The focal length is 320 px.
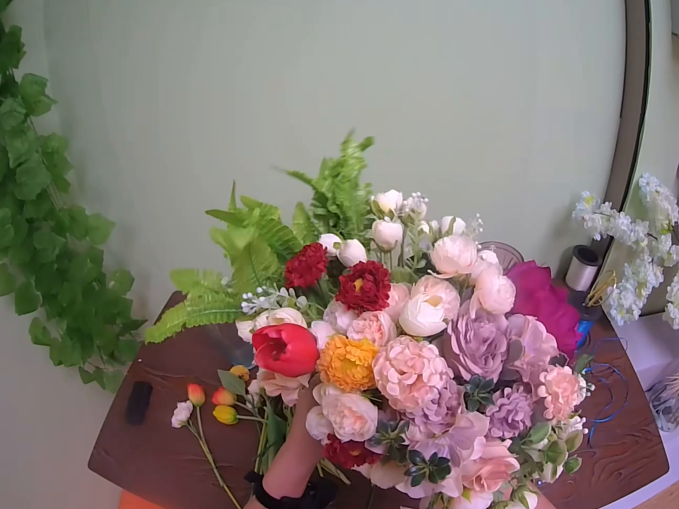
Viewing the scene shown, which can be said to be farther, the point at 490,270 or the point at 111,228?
the point at 111,228

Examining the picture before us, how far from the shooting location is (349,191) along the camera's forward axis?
1.077 ft

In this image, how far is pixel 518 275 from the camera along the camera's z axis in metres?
0.252

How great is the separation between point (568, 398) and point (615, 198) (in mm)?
658

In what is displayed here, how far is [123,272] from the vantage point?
2.250 ft

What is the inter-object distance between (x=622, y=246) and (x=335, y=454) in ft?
2.824

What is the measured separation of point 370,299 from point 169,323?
7.34 inches

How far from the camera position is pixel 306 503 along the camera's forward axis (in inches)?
12.32

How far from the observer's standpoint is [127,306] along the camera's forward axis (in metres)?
0.780

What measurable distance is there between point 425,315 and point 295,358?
3.17 inches

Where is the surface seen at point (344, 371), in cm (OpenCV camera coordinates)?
(0.2, 7.4, 19.4)

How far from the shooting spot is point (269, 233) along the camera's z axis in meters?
0.253

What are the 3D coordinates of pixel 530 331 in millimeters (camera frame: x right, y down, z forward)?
(131, 54, 189)

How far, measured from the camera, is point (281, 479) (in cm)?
29.5

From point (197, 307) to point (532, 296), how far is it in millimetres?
291

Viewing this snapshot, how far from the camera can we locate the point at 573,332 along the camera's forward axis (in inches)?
7.66

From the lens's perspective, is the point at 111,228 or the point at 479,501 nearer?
the point at 479,501

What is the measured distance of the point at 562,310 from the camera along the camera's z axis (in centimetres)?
20.4

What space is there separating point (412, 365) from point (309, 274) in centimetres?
11.0

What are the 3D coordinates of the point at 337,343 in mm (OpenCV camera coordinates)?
(-1, 57, 199)
